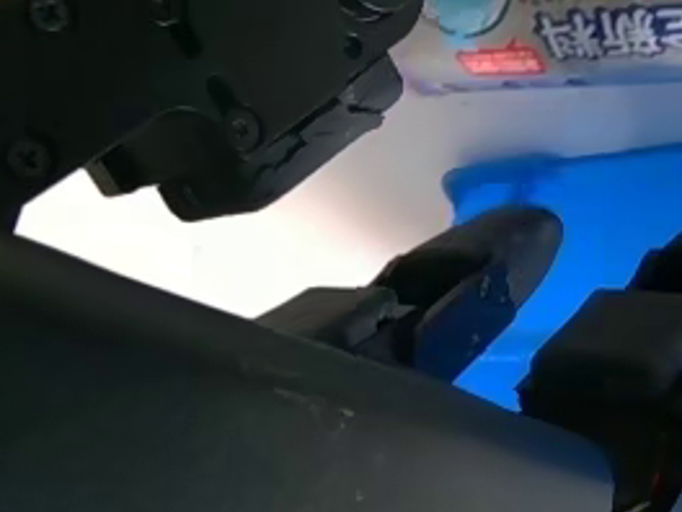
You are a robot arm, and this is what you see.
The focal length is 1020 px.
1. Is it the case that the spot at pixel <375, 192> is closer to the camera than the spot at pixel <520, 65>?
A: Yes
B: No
B
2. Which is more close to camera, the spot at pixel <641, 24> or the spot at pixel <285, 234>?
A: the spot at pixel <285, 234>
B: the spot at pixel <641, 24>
B
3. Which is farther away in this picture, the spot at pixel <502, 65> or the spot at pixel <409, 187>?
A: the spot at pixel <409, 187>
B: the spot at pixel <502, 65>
A
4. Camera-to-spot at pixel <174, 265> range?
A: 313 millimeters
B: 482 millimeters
B
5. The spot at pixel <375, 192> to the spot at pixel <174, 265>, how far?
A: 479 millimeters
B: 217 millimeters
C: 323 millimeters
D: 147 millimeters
D
